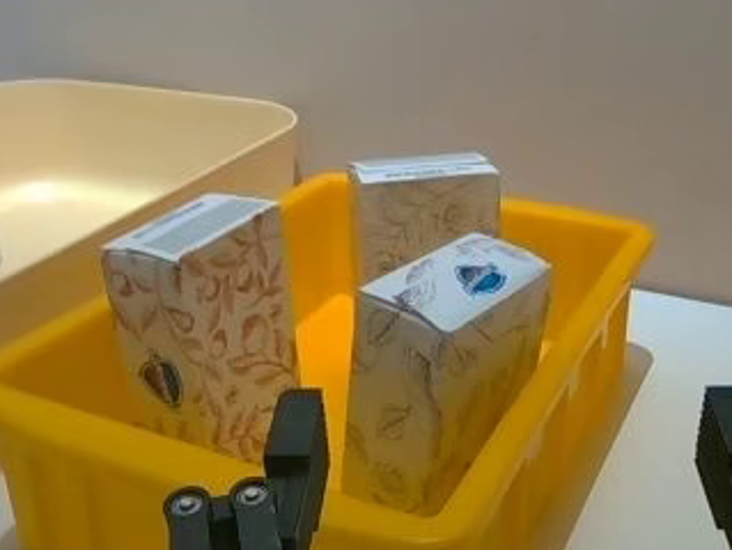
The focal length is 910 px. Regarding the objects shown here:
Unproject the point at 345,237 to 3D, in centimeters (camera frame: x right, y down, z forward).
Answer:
(-1.0, -2.1, 48.7)

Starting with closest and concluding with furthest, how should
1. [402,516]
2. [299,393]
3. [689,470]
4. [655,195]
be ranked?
[299,393] → [402,516] → [689,470] → [655,195]

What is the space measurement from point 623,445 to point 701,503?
43mm

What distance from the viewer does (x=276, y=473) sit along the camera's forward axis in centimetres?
15.9

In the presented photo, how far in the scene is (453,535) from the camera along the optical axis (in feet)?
0.741

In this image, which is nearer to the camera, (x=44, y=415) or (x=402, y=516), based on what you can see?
(x=402, y=516)

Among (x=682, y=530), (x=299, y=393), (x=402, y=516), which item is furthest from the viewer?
(x=682, y=530)

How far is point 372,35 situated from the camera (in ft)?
1.750

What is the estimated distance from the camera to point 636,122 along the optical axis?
18.81 inches

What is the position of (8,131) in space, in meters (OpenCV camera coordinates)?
(-0.247, -0.100, 0.650)

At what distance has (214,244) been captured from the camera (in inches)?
12.56

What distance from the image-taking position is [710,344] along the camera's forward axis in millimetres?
452

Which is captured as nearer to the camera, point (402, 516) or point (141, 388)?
point (402, 516)

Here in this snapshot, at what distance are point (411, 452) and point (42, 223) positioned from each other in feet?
1.348

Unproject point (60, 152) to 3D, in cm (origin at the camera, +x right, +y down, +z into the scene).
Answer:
(-21.5, -8.8, 66.1)

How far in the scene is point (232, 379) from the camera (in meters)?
0.339

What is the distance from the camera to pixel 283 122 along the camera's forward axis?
1.886 ft

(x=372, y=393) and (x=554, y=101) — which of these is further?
(x=554, y=101)

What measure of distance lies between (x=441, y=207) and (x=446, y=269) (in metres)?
0.098

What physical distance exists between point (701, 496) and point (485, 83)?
265mm

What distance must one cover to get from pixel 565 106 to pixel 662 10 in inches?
2.94

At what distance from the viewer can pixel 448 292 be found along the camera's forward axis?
27.4 centimetres

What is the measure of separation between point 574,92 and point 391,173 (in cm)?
16.2
